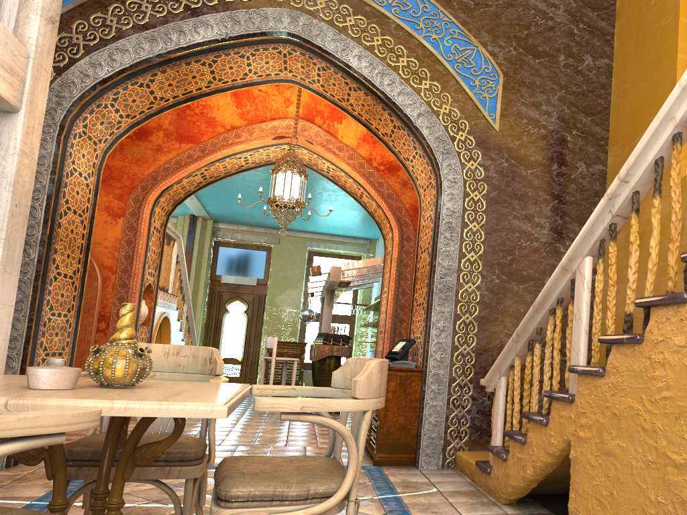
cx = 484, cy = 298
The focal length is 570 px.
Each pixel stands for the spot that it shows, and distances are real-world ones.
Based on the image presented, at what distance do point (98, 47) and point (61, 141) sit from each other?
96 centimetres

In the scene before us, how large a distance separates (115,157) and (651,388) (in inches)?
335

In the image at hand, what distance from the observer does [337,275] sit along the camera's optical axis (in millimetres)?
9869

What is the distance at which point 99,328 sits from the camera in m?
8.01

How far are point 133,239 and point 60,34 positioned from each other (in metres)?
3.46

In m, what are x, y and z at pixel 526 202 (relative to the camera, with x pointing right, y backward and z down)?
(0.50, -6.61, -1.11)

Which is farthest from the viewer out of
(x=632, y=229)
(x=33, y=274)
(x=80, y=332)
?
(x=80, y=332)

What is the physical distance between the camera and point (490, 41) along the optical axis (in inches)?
261

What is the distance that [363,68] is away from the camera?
604cm

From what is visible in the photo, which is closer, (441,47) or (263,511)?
(263,511)

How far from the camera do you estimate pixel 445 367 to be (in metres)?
6.09

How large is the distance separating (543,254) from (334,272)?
4.58 metres

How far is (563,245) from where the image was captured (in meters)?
6.72

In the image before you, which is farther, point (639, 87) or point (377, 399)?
point (639, 87)

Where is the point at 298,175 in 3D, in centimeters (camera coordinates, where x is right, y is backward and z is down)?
(-255, -789, -170)

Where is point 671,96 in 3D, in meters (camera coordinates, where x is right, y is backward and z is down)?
(0.96, -2.95, -1.04)

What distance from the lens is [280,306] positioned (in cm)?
1611

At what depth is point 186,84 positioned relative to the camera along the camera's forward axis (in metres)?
6.21

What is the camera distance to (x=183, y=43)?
5533mm

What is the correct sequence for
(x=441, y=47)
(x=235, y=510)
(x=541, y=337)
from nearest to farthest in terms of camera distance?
(x=235, y=510)
(x=541, y=337)
(x=441, y=47)

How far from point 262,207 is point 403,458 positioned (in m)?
9.75

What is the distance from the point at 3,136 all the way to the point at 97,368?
7.01 feet

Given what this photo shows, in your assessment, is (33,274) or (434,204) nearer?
(33,274)
